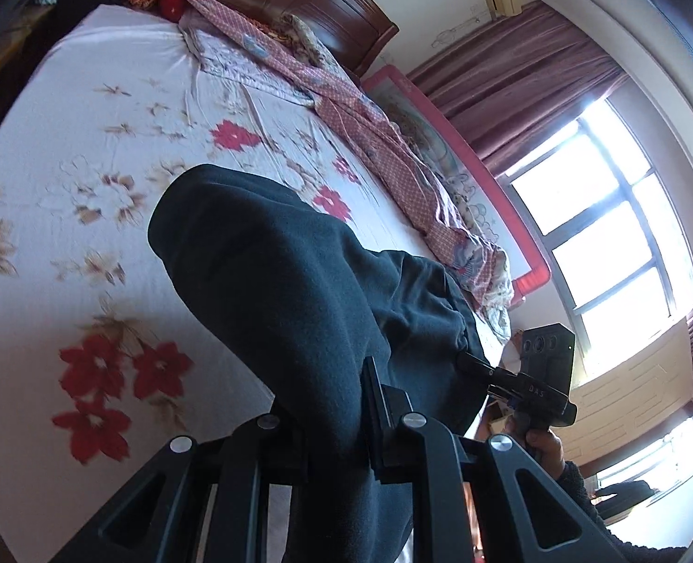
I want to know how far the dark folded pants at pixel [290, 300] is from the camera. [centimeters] Approximately 8.8 centimeters.
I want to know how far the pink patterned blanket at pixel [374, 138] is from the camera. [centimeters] Approximately 92.3 centimeters.
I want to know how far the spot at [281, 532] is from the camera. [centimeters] Approximately 17.2 centimeters.
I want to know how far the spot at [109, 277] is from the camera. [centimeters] Approximately 17.9 centimeters.
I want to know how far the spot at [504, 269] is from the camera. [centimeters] Approximately 101.4 centimeters.
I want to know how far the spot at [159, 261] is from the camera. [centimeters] Approximately 22.6 centimeters.
